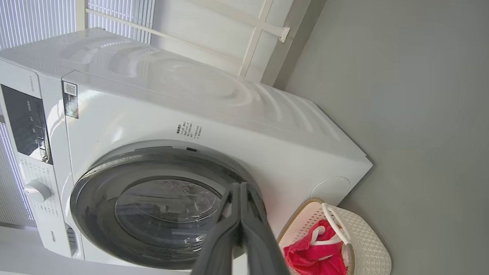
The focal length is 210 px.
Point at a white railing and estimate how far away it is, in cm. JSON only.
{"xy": [228, 11], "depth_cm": 103.9}
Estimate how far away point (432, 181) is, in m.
0.391
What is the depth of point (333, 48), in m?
0.822
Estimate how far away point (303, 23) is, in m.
1.003
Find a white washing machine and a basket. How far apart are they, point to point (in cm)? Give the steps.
White washing machine: at (139, 128), depth ~ 42.0 cm
Basket: at (367, 260), depth ~ 41.1 cm
Offset in the image plane ~ 51.6 cm
Depth offset = 42.0 - 41.1 = 0.9 cm
Total distance = sqrt(offset in the image plane**2 + depth offset**2) = sqrt(51.6**2 + 0.9**2) = 51.6 cm
